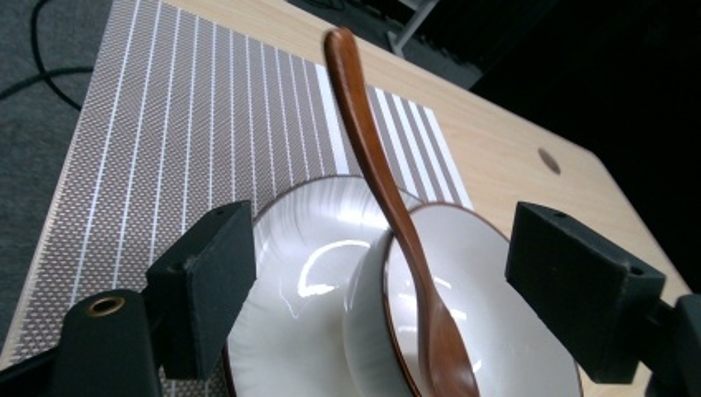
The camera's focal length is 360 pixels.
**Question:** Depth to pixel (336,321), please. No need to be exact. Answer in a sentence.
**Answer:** It's about 19 centimetres away.

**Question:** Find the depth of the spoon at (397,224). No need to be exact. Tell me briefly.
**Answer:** Roughly 14 centimetres from the viewpoint.

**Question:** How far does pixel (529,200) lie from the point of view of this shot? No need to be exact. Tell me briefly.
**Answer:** Roughly 42 centimetres.

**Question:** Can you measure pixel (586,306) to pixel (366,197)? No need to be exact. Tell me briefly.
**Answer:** About 16 centimetres apart.

